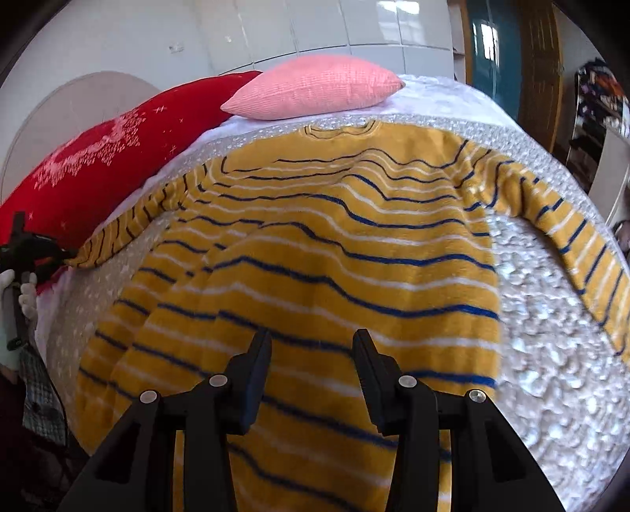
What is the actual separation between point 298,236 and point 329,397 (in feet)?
0.368

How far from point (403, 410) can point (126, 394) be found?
0.173m

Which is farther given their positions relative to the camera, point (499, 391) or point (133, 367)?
point (133, 367)

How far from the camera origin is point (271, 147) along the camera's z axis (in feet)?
1.140

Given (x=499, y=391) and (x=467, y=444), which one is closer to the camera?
(x=467, y=444)

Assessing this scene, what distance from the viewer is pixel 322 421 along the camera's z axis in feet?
0.327

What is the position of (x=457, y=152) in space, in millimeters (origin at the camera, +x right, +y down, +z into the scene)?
(188, -149, 243)

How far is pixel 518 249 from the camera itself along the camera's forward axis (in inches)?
5.75

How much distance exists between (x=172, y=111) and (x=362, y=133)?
21.22 inches

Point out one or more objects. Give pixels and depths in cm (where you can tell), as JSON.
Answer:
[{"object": "yellow sweater", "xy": [315, 252], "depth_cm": 16.5}, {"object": "red patterned pillow", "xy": [102, 165]}, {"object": "teal door", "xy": [492, 47]}, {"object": "tiled wall", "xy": [334, 23]}, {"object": "silvery textured bedspread", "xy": [551, 335]}, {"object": "pink pillow", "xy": [315, 87], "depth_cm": 38.2}]

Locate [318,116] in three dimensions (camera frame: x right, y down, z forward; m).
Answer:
(0.016, -0.341, 0.464)

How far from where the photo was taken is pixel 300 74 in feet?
1.224

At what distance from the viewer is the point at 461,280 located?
13.5 centimetres

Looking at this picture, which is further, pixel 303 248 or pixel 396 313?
pixel 303 248

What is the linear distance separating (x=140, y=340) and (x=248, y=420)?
139 mm

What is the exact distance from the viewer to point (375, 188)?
0.213 m

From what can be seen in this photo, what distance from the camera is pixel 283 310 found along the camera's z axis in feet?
0.470

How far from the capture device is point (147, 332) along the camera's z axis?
150 mm
